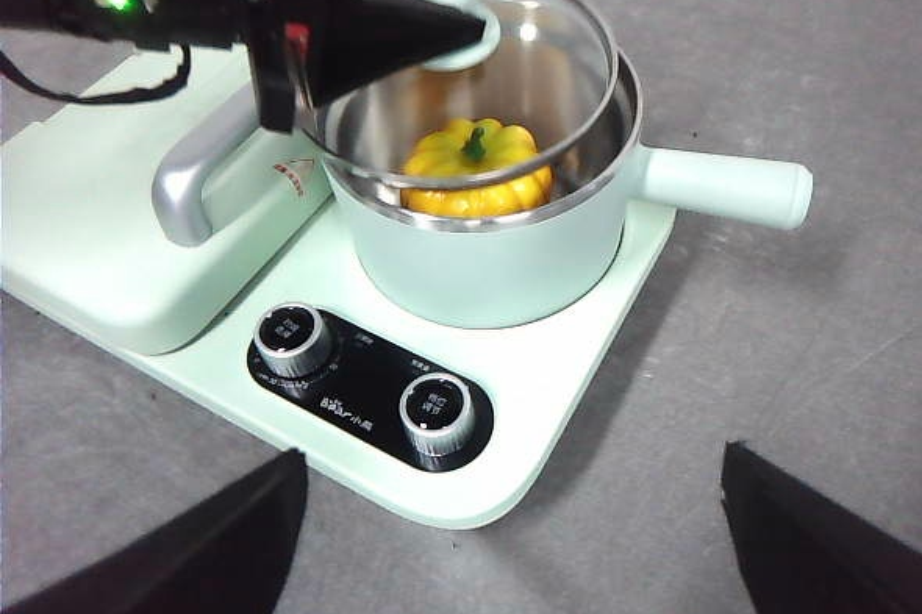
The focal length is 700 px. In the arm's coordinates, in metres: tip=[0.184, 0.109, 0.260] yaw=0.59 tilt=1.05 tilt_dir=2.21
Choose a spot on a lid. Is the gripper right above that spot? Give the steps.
Lid: pixel (514, 60)
Where the gripper would land: below the picture
Error right in the picture ≈ -0.009 m
Error up in the picture ≈ 0.280 m
Picture right, in the arm's axes = (cos(yaw), sin(yaw)) = (cos(0.59), sin(0.59)) = (0.831, 0.556)
Picture up, in the arm's axes = (-sin(yaw), cos(yaw)) = (-0.556, 0.831)
Move = error right × picture right + error up × picture up = -0.009 × (0.831, 0.556) + 0.280 × (-0.556, 0.831) = (-0.163, 0.228) m
Target = tip + move = (0.184, 0.109) + (-0.163, 0.228) = (0.021, 0.337) m
Distance to move = √((-0.163)² + 0.228²) = 0.280 m
Lined up (within 0.02 m)? 0.280 ≥ 0.02, so no
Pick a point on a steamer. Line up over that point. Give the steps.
Steamer: pixel (502, 264)
Where the gripper would land: below the picture
Error right in the picture ≈ -0.016 m
Error up in the picture ≈ 0.159 m
Picture right, in the arm's axes = (cos(yaw), sin(yaw)) = (cos(0.59), sin(0.59)) = (0.831, 0.556)
Picture up, in the arm's axes = (-sin(yaw), cos(yaw)) = (-0.556, 0.831)
Move = error right × picture right + error up × picture up = -0.016 × (0.831, 0.556) + 0.159 × (-0.556, 0.831) = (-0.102, 0.123) m
Target = tip + move = (0.184, 0.109) + (-0.102, 0.123) = (0.082, 0.232) m
Distance to move = √((-0.102)² + 0.123²) = 0.160 m
Lined up before the move (within 0.02 m)? 0.160 ≥ 0.02, so no
